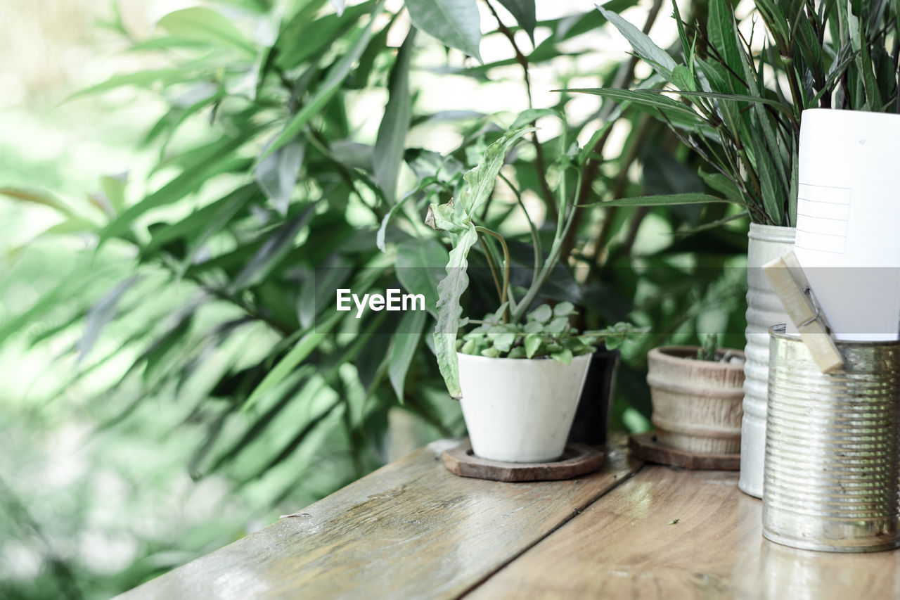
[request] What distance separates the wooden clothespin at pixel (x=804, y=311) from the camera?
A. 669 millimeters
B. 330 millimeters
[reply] A
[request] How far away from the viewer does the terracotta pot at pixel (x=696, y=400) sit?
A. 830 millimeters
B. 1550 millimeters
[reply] A
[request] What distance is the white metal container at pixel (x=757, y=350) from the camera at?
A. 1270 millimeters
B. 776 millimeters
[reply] B
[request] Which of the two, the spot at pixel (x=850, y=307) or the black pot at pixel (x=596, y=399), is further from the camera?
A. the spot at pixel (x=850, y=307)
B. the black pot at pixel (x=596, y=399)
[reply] B
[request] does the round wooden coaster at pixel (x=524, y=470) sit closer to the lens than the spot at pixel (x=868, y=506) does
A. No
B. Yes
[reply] A
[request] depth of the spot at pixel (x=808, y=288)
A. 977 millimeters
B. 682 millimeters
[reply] B
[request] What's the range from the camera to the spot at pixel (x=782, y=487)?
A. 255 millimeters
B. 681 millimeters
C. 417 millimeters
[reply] B
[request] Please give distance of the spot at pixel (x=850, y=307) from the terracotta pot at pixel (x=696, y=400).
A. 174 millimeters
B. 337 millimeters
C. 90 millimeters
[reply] A
